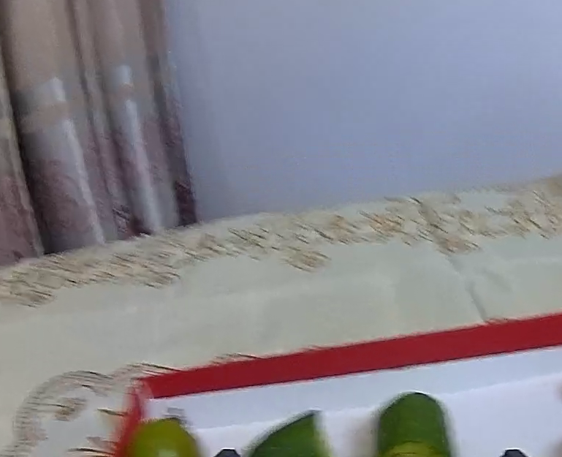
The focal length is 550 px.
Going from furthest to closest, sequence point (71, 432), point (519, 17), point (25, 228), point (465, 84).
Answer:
1. point (465, 84)
2. point (519, 17)
3. point (25, 228)
4. point (71, 432)

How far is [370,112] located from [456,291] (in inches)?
31.82

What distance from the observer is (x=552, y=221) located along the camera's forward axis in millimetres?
439

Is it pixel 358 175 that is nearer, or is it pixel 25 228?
pixel 25 228

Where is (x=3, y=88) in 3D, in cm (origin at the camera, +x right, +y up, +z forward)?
(-42.8, 22.7, 74.5)

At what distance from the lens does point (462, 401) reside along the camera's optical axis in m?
0.24

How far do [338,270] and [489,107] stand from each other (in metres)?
0.76

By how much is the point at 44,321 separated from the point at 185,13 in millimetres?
939

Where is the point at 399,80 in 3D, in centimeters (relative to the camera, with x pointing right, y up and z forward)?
(22.7, 30.5, 106.2)

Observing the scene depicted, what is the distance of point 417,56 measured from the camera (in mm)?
1033

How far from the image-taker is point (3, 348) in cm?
38.0

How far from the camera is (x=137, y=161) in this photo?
3.406 feet

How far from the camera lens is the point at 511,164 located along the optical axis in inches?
41.00

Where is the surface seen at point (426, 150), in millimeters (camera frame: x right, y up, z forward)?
(292, 166, 1094)

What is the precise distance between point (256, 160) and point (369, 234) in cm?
79.9

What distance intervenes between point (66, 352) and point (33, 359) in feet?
0.09

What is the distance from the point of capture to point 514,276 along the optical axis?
35.9 cm

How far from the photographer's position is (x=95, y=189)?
867mm

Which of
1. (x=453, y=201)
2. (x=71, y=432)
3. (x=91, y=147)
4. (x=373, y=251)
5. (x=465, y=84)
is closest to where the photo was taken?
(x=71, y=432)

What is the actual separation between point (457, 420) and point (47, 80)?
2.541 feet

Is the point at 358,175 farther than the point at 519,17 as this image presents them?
Yes

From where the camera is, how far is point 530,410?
229mm
